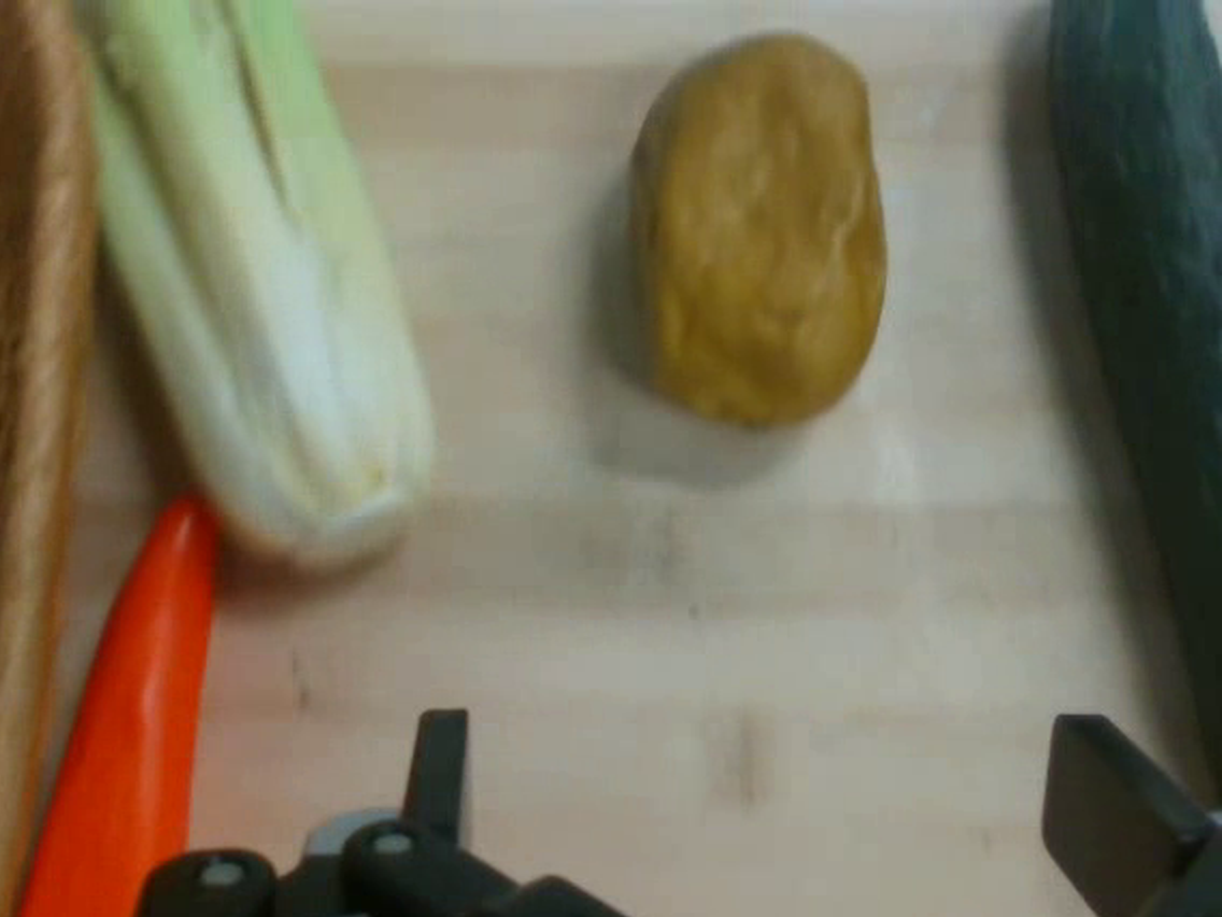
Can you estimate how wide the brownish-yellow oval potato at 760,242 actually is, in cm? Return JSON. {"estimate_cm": 5.7}
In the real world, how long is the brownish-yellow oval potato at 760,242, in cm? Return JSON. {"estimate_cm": 9.5}
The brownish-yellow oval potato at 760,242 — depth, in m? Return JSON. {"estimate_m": 0.304}
